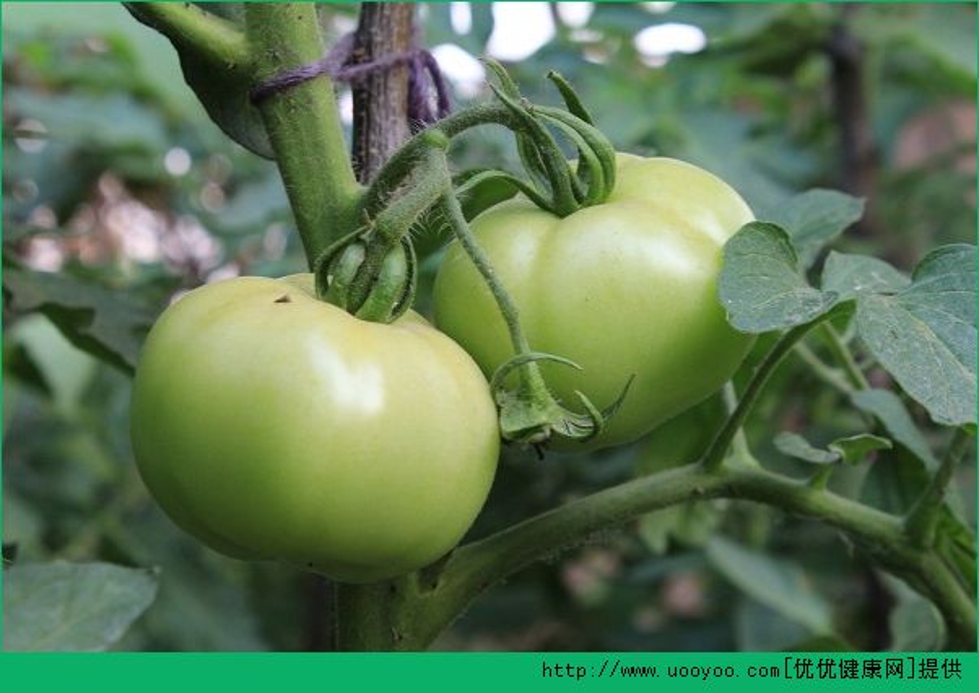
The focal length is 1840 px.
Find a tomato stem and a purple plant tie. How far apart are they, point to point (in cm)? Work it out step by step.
Tomato stem: at (752, 396), depth: about 40.2 cm
Purple plant tie: at (358, 72), depth: about 41.9 cm
Gap across the image: about 11.4 cm
Depth gap = 41.9 - 40.2 = 1.7 cm
Distance = sqrt(gap across the image^2 + depth gap^2) = sqrt(11.4^2 + 1.7^2) = 11.5 cm
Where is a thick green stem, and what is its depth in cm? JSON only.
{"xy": [571, 529], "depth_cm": 40.5}
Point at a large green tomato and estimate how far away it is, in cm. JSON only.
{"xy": [311, 431], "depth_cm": 34.6}
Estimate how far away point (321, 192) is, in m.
0.387
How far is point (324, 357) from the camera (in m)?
0.348
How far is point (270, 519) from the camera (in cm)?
35.0
